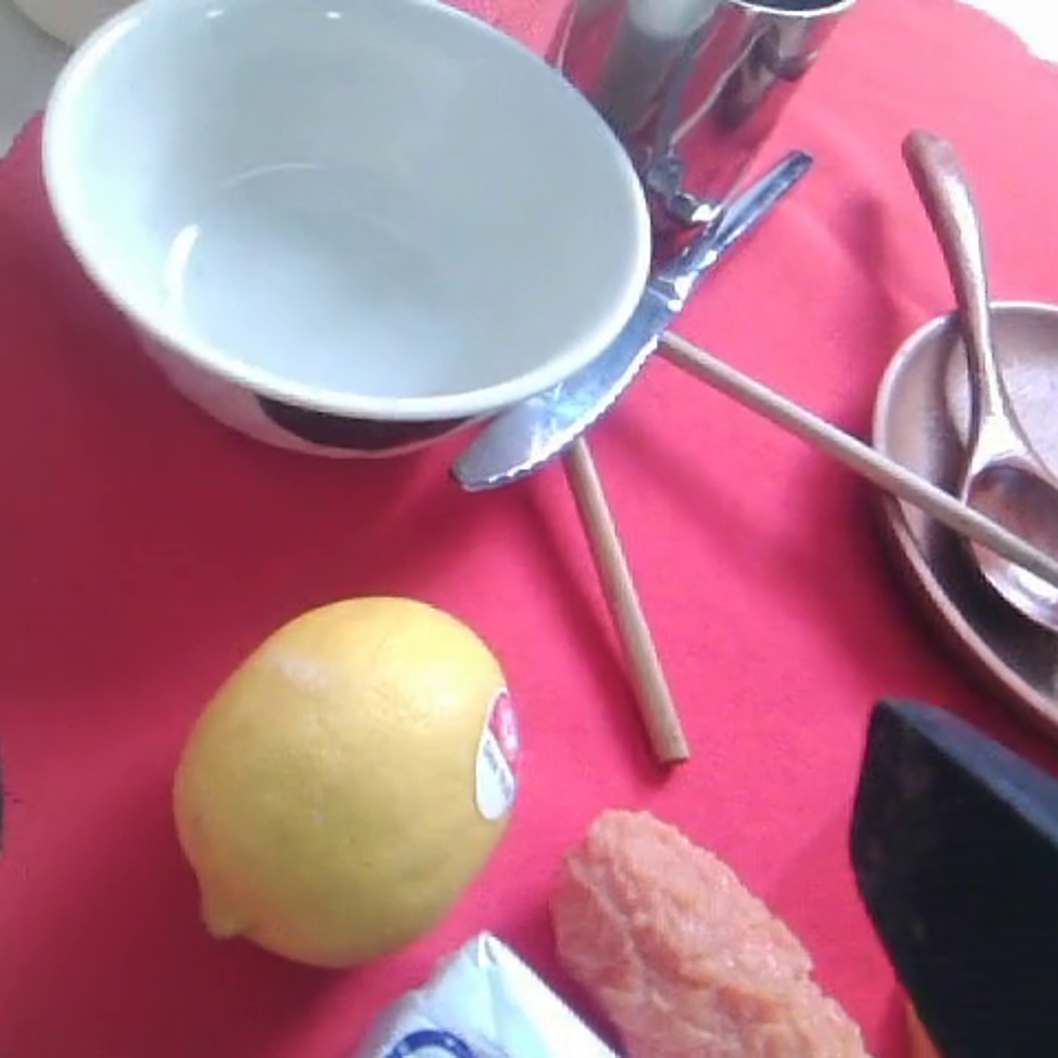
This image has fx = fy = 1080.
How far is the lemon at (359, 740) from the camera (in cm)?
17.0
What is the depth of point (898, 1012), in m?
0.210
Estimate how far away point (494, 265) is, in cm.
26.6
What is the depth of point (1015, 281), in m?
0.345
